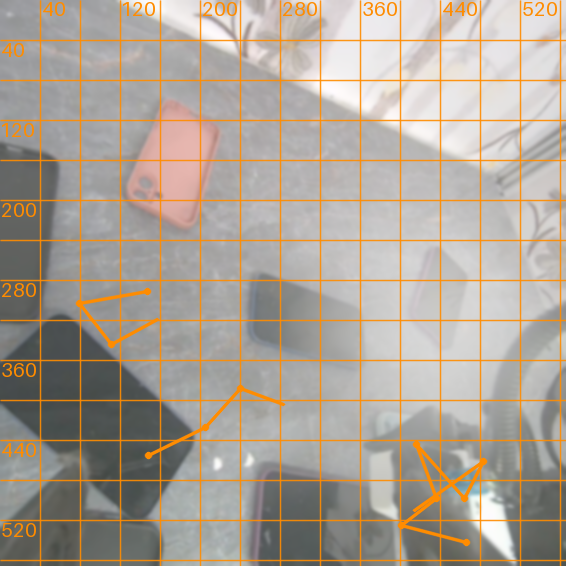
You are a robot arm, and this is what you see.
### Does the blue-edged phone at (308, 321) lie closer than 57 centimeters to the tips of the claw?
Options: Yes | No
Yes

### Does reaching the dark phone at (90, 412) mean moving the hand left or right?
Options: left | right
left

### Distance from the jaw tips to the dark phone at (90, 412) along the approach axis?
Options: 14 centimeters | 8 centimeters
14 centimeters

